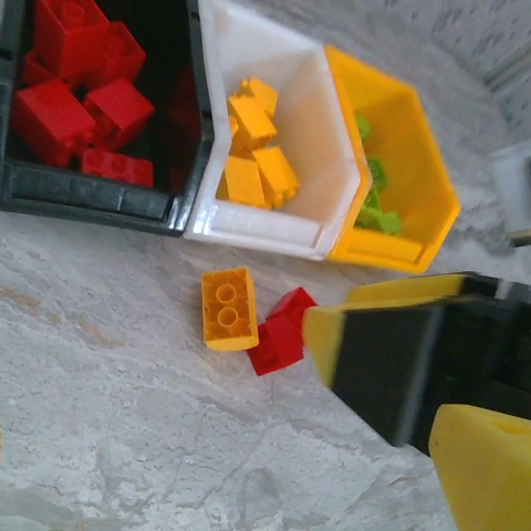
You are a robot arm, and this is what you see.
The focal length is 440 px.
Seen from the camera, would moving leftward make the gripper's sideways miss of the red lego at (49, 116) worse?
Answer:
No
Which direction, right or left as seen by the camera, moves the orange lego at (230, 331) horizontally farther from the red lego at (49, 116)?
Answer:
Right
